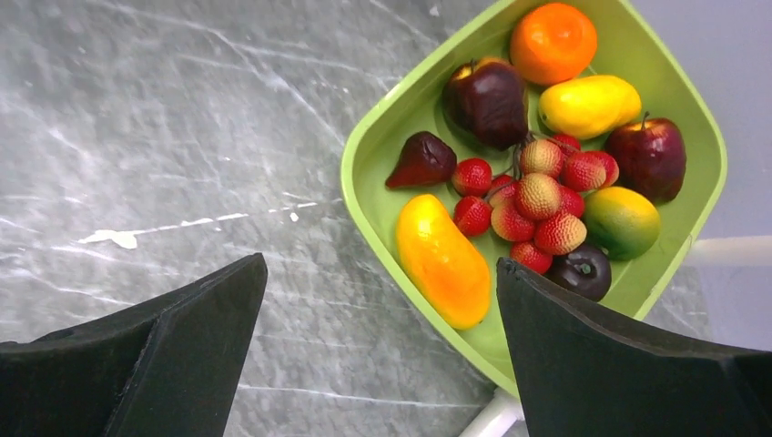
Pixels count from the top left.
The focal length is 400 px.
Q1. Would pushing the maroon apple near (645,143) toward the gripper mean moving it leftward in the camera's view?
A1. Yes

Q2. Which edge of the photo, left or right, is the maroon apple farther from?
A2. Left

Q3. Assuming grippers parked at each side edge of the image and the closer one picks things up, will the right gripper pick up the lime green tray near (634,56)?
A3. Yes

